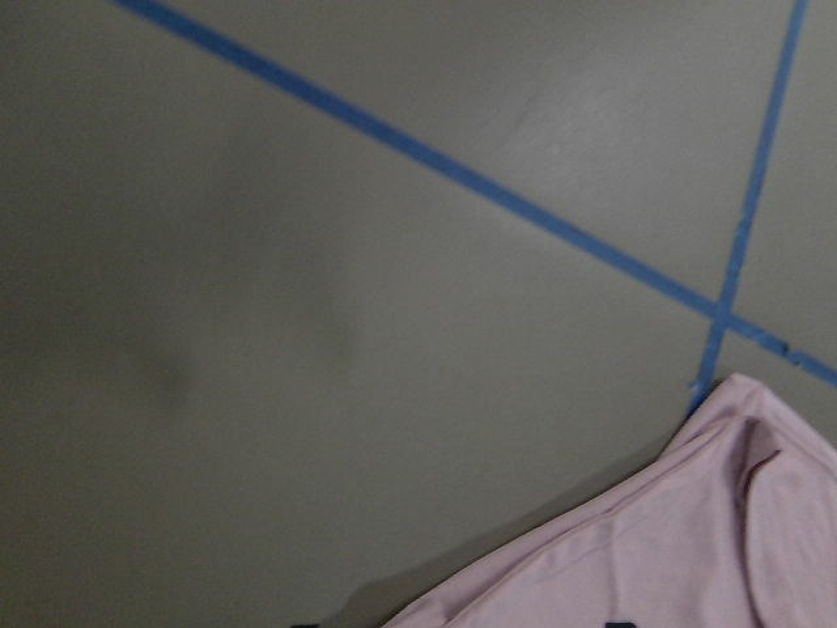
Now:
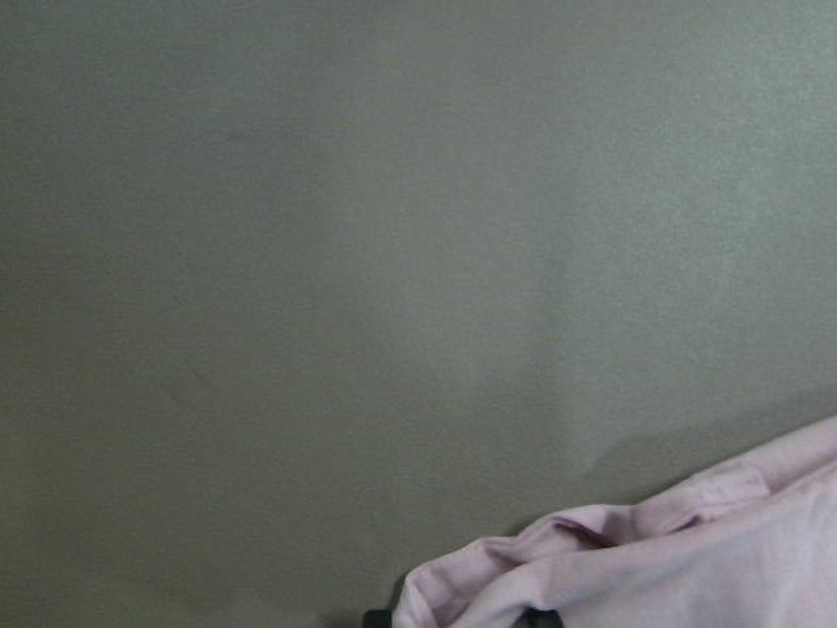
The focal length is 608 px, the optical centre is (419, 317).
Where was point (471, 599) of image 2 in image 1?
out of view
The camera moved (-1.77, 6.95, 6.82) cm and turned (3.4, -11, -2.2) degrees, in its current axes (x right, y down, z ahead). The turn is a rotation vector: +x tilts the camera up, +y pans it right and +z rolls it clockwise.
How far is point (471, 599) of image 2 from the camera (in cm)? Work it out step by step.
In image 1: out of view, so can't triangulate
Depth by eye ≈ 18.0 cm
